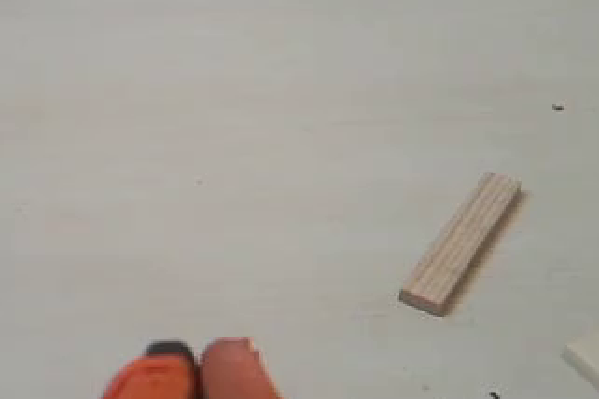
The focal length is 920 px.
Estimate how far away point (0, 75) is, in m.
0.558
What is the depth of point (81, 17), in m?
0.628
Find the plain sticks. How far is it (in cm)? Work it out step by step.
Position in the image: (459, 241)
Endpoints: (443, 230), (483, 256)
Apparent span = sqrt((483 - 443)^2 + (256 - 230)^2) = 48 px
Actual span ≈ 2.1 cm
Distance = focal length * actual span / apparent span = 920 * 2.1 / 48 = 40.2 cm
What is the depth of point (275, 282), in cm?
40.7
